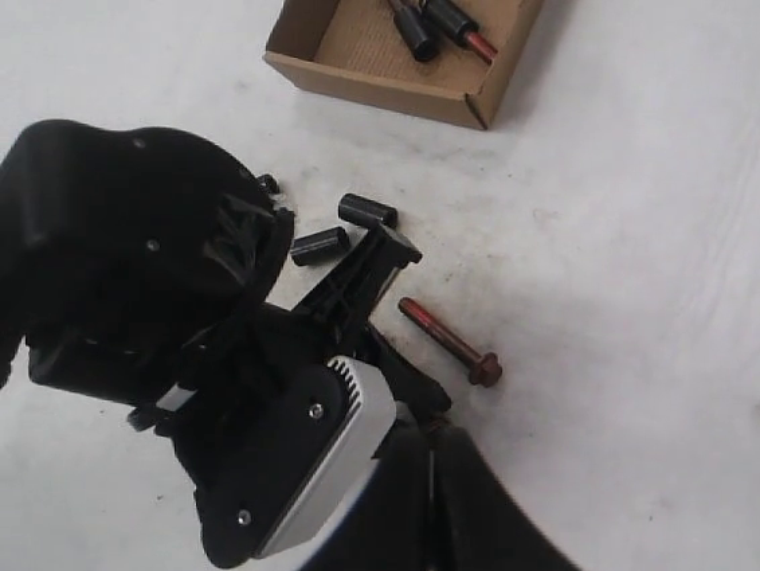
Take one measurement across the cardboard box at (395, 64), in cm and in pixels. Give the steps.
Real size ≈ 15.6 cm
Edge pixels: (271, 64), (516, 64)
Apparent size = 516 − 271 = 245 px
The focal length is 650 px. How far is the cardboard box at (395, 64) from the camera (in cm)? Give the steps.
Depth = focal length × real size / apparent size = 650 × 15.6 / 245 = 41.4 cm
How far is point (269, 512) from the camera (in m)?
0.203
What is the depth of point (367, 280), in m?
0.273
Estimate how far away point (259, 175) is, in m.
0.451
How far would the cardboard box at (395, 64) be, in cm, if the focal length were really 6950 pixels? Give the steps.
Depth = focal length × real size / apparent size = 6950 × 15.6 / 245 = 442.5 cm
